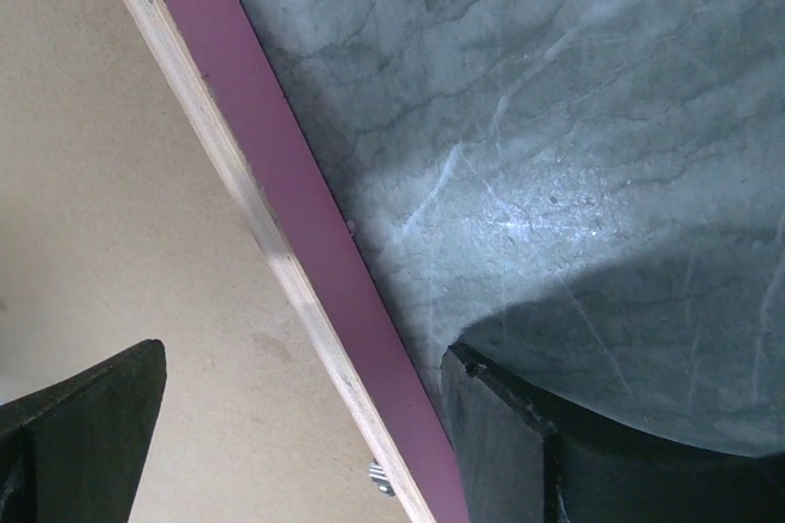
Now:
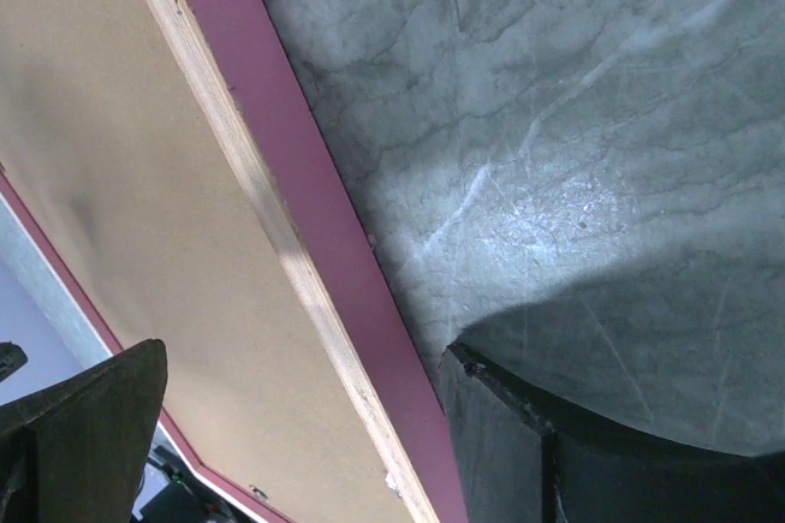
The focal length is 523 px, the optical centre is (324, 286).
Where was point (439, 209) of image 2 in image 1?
[415, 191]
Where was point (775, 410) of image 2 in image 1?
[746, 376]
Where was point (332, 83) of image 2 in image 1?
[306, 69]
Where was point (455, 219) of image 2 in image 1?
[430, 200]
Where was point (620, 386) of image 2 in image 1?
[598, 360]
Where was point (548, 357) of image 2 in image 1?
[527, 335]
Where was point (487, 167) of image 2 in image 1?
[459, 146]
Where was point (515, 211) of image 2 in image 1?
[488, 189]
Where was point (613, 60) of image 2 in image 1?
[574, 32]
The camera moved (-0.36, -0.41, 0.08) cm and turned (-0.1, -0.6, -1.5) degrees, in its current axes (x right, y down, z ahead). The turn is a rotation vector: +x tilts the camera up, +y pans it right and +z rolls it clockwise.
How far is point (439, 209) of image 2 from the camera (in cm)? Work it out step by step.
Same point in image 1: (415, 191)
Lens distortion: small
Corrected for the turn = (415, 191) rotated by (0.1, 0.6, 1.5) degrees = (423, 192)
Disparity in y = 192 - 209 = -17 px
Pixels from centre = 192 - 286 = -94 px
Depth = (focal length × move down - pixels from centre × move ahead) / disparity = (523 × (-0.41) - (-94) × 0.08) / (-17) = (-214.43 - (-7.52)) / (-17) = -206.91 / (-17) = 12.2 cm
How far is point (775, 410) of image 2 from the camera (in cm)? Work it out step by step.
Same point in image 1: (746, 376)
Lens distortion: small
Corrected for the turn = (746, 376) rotated by (0.1, 0.6, 1.5) degrees = (752, 387)
Disparity in x = 752 - 775 = -23 px
Pixels from centre = 752 - 324 = 428 px
Depth = (focal length × move right - pixels from centre × move ahead) / disparity = (523 × (-0.36) - 428 × 0.08) / (-23) = (-188.28 - 34.24) / (-23) = -222.52 / (-23) = 9.7 cm
